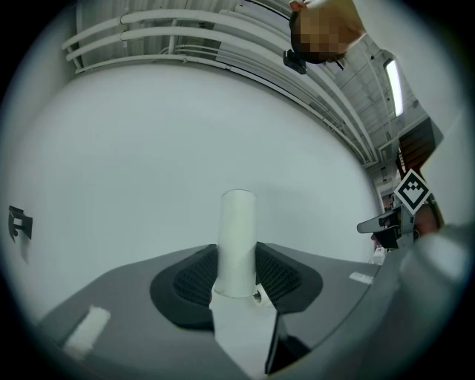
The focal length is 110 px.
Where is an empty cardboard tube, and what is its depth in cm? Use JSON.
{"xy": [238, 241], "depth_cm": 10.5}
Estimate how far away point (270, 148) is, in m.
0.557
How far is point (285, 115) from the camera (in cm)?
81.1
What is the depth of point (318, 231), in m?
0.503
